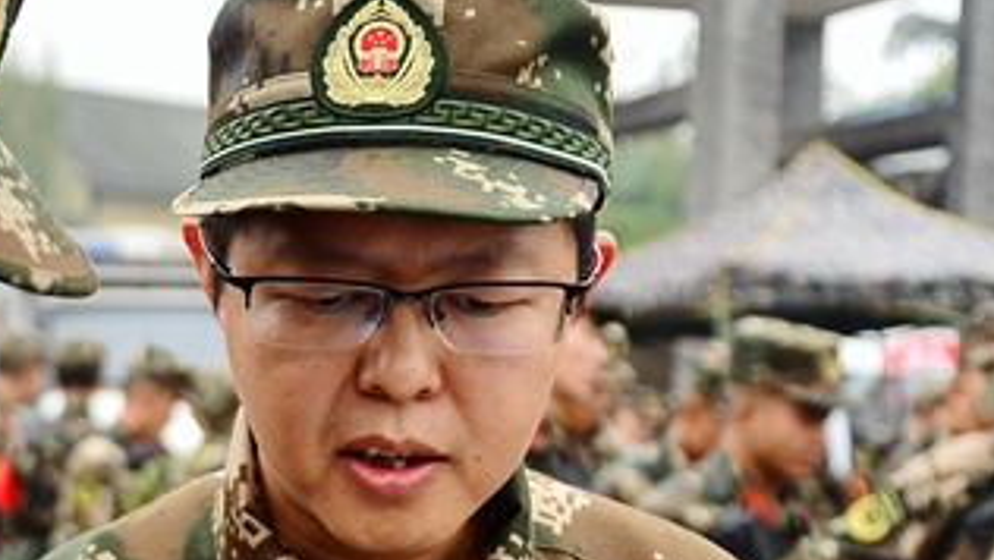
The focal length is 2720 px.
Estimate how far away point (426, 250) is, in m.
1.292
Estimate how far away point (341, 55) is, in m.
1.295
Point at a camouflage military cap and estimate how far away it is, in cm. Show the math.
Pixel: (407, 89)
Opposite edges: (212, 89), (605, 89)
Apparent size = 605 − 212 = 393 px
Actual size ≈ 18.7 cm
Depth = focal length × actual size / apparent size = 2720 × 18.7 / 393 = 129.4 cm
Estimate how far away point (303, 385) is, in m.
1.302
